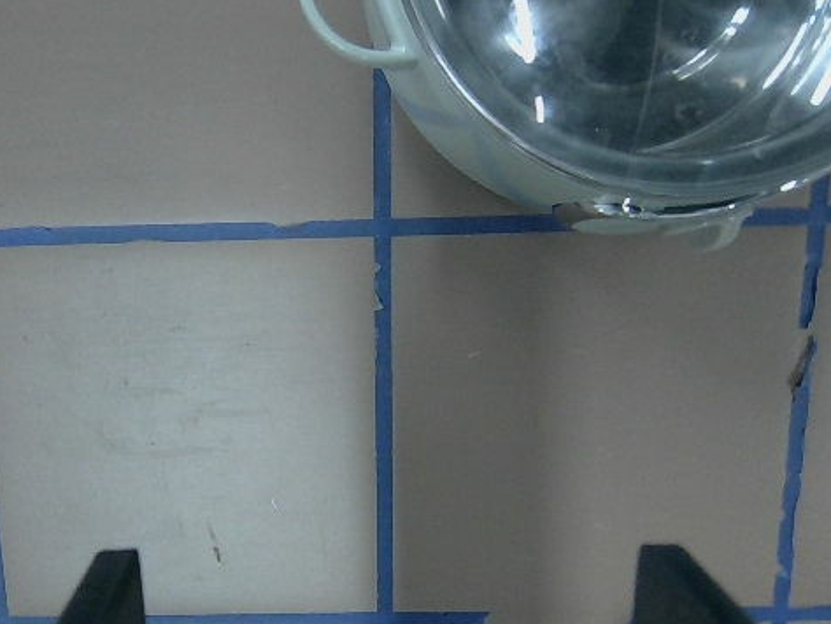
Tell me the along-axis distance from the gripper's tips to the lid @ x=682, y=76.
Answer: approx. 26.0 centimeters
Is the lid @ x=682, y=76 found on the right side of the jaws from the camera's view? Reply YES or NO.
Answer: YES
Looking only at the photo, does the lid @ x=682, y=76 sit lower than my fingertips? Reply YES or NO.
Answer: NO
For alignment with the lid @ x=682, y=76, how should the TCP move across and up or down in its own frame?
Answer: 14.9 centimeters to the right, 12.8 centimeters up
